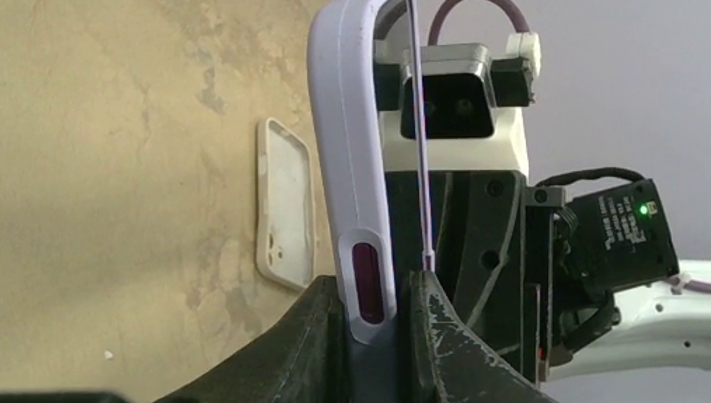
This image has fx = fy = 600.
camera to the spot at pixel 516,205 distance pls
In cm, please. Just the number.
26
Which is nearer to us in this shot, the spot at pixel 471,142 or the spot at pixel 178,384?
spot at pixel 471,142
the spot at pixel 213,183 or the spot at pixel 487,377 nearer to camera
spot at pixel 487,377
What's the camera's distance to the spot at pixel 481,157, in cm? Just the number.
27
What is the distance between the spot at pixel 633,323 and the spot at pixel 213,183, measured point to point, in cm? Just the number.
33
